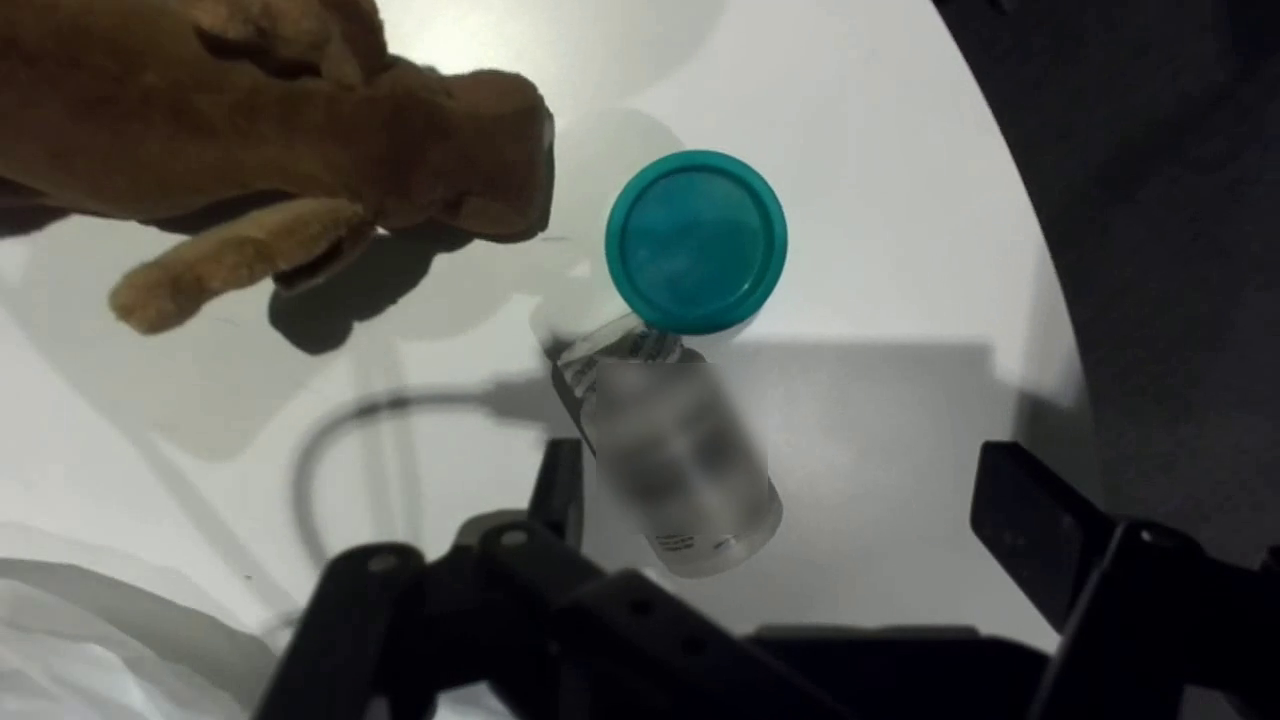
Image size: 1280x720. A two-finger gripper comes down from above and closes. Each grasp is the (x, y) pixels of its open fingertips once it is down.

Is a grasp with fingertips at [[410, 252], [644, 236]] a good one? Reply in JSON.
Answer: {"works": false, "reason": "finger_hits_object"}

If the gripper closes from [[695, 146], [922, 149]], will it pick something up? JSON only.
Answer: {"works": false, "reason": "finger_hits_object"}

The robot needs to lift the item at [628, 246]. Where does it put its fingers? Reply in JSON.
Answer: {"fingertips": [[656, 354], [709, 124]]}

